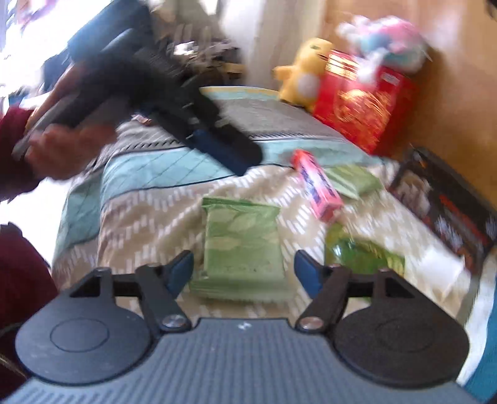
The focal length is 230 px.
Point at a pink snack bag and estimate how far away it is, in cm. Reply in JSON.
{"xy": [325, 199], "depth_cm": 21.8}
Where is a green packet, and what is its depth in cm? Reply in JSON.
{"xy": [363, 255], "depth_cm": 17.1}
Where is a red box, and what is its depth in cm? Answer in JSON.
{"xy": [368, 114], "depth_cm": 42.5}
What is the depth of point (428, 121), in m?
0.375
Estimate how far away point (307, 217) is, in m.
0.217
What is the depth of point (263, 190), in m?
0.234
